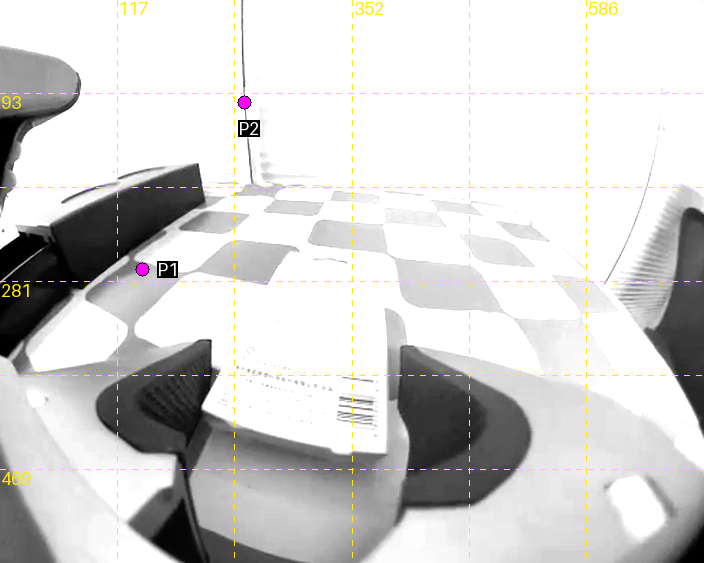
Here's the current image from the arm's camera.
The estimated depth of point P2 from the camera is 27.5 cm.
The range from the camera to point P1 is 14.4 cm.
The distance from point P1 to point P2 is 34.2 cm.
